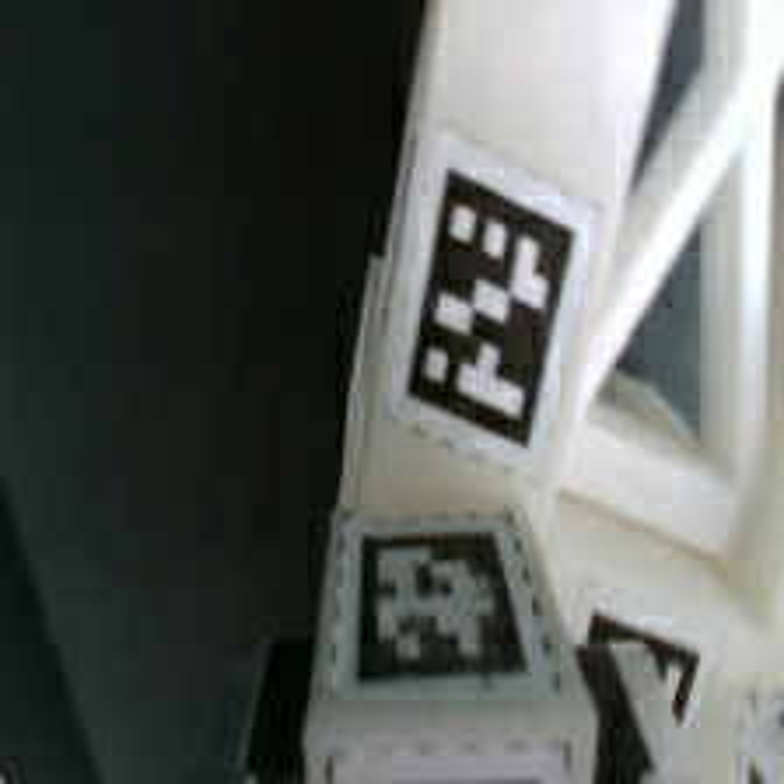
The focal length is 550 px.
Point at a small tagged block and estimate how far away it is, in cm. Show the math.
Pixel: (446, 652)
Opposite edges: (320, 649), (568, 649)
Apparent size = 568 − 320 = 248 px
Actual size ≈ 2.8 cm
Distance from the camera = focal length × actual size / apparent size = 550 × 2.8 / 248 = 6.2 cm
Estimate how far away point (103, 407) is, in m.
0.187
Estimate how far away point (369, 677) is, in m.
0.060
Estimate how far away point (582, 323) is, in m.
0.082
